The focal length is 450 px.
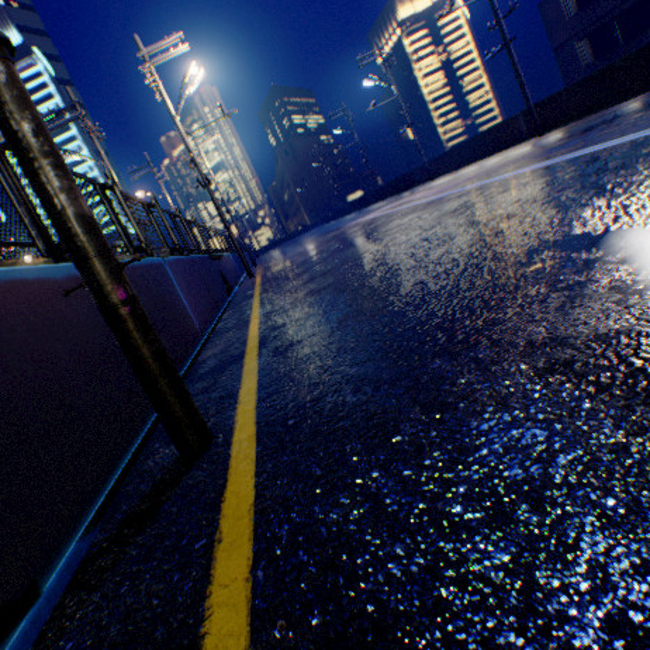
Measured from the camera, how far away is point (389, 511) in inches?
51.7

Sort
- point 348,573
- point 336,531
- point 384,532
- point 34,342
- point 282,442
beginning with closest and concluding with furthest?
point 348,573, point 384,532, point 336,531, point 282,442, point 34,342

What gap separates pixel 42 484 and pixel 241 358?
2.34m

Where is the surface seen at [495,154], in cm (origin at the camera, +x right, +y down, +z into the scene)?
(848, -866, 2367)

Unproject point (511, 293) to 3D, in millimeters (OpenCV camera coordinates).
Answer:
(1027, -181, 2645)

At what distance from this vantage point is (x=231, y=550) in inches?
56.4

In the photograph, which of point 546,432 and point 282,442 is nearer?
point 546,432

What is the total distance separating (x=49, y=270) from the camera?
2862mm

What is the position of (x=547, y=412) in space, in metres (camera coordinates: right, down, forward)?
(0.67, 0.27, 1.46)

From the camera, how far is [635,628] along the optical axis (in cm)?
80

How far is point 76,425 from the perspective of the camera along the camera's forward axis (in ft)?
7.81

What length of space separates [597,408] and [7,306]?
2.63 meters

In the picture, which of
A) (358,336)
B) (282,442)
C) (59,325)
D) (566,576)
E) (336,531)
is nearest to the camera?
(566,576)

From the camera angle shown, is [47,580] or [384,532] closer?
[384,532]

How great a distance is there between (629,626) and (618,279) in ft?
5.79

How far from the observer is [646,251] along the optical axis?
7.82 ft

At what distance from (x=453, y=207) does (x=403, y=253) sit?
126 inches

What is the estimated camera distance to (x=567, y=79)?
31.4 metres

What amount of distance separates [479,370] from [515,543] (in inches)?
36.8

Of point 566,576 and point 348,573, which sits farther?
point 348,573

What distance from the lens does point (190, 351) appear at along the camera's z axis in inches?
218

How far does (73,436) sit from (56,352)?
54cm

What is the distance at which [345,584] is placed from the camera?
1.12 m
